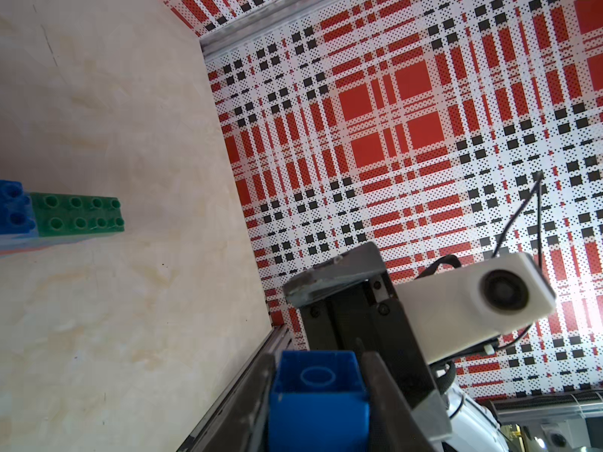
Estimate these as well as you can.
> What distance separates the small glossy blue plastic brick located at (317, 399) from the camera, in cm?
It's about 7.7 cm away.
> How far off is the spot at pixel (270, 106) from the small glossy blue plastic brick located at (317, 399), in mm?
Best guess: 702 mm.
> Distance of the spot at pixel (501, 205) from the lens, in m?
It's 0.557 m away.
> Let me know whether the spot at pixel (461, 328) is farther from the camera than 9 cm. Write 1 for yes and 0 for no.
1
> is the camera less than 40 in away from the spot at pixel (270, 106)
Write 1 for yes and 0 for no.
1
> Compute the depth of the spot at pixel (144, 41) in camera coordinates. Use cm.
Approximately 45.6 cm.
